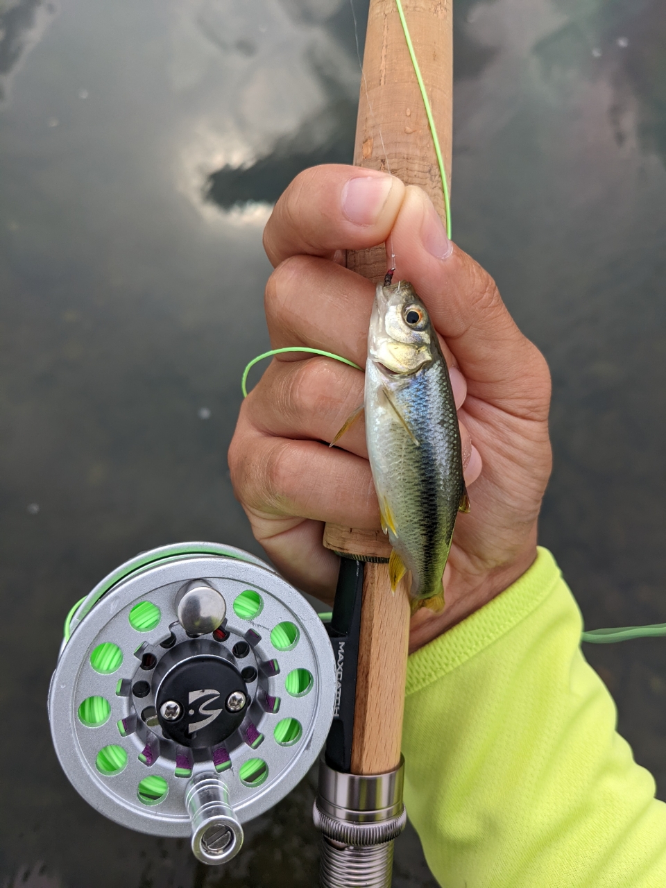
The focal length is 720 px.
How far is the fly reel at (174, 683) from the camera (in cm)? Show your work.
Endpoints: (207, 542), (209, 865)
True size ≈ 7.6 cm
Apparent size = sqrt((209 - 207)^2 + (865 - 542)^2) = 323 px
Distance = focal length * true size / apparent size = 720 * 7.6 / 323 = 16.9 cm
